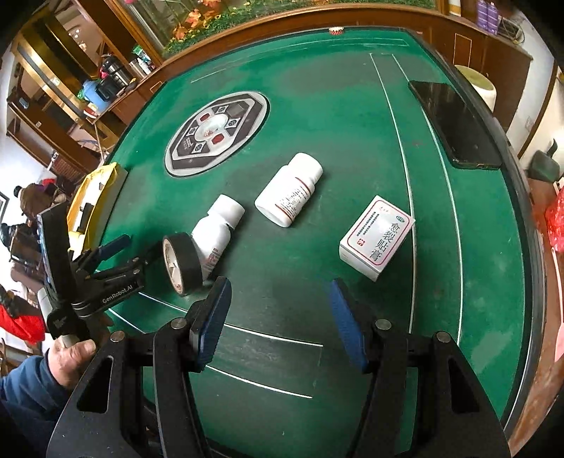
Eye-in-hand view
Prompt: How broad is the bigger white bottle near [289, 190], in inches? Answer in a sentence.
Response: I'd say 1.3 inches.

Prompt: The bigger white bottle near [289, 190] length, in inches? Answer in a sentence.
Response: My estimate is 2.5 inches.

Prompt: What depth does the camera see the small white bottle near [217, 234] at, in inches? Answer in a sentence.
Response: It's 7.2 inches away.

